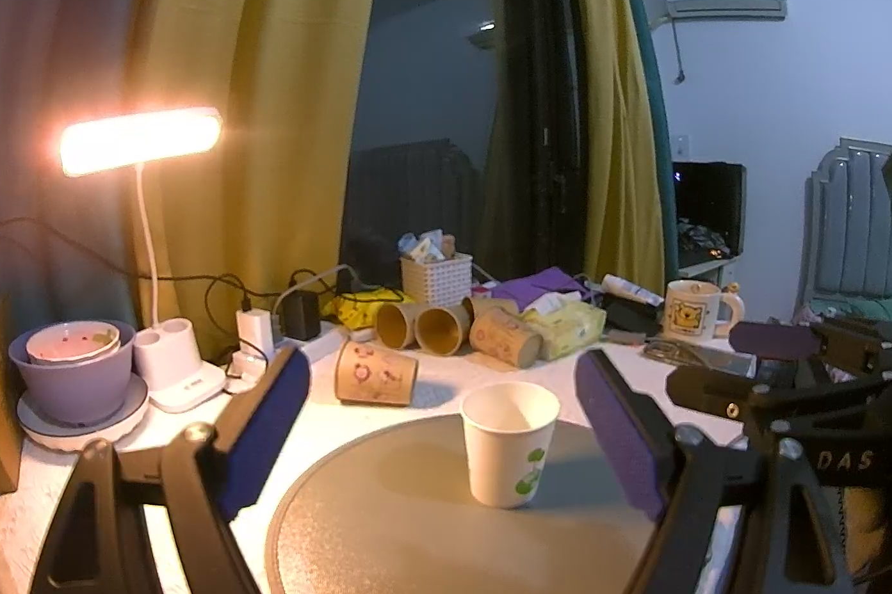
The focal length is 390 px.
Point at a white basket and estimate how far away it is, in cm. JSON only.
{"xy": [436, 283], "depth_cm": 65.1}
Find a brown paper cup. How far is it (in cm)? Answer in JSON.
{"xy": [372, 373], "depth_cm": 39.6}
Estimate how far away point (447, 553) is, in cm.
20.3
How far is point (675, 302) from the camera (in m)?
0.542
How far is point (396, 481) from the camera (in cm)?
28.2
